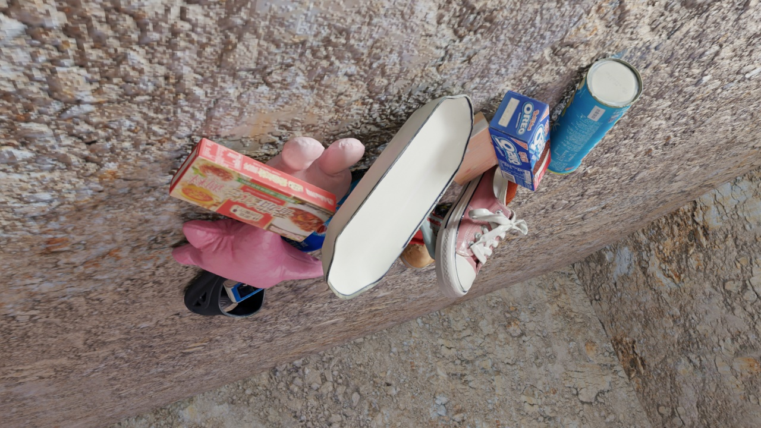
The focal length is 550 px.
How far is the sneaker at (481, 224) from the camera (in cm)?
81.5
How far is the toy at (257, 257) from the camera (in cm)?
70.5
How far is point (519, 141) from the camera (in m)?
0.708
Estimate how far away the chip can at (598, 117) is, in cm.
76.2
